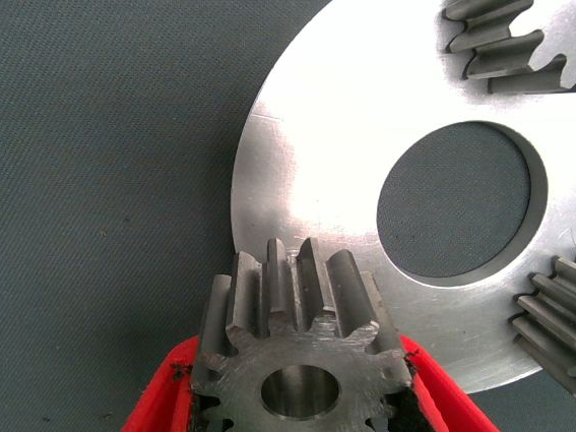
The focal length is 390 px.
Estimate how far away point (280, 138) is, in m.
0.107
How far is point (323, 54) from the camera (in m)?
0.100
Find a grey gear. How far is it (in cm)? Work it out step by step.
Pixel: (300, 355)
Edge pixels: (196, 392), (385, 310)
Span in the image = sqrt((385 - 196)^2 + (392 - 310)^2) = 206 px
Actual span: about 4.0 cm
Distance from the camera = focal length * actual span / span in the image = 390 * 4.0 / 206 = 7.6 cm
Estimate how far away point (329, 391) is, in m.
0.081
